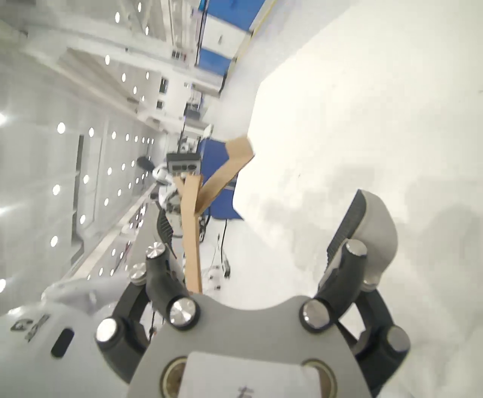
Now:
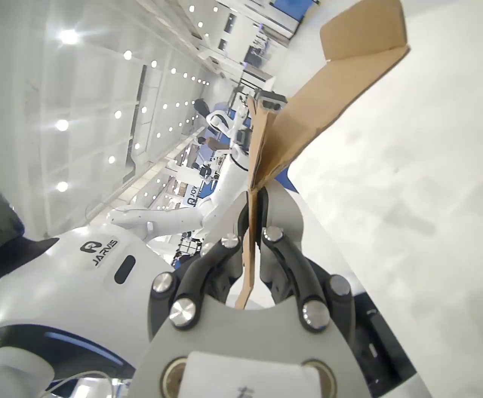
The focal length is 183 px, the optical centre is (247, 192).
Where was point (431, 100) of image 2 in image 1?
[304, 116]
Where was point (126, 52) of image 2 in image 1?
[59, 126]
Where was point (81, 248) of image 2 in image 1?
[12, 329]
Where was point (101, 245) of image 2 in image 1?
[32, 321]
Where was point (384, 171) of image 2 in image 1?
[290, 178]
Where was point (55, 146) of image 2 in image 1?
out of view
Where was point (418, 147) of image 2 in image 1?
[304, 152]
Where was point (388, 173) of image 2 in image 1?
[292, 178]
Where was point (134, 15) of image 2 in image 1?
[64, 91]
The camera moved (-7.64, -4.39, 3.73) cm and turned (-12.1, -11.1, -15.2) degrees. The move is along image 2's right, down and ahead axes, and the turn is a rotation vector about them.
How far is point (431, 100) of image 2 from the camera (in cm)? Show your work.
Match in image 1: (304, 116)
Lens distortion: too large to triangulate
Depth by eye ≈ 33.7 cm
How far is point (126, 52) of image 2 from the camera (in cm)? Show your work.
Match in image 1: (59, 126)
Lens distortion: too large to triangulate
Depth by eye ≈ 414.5 cm
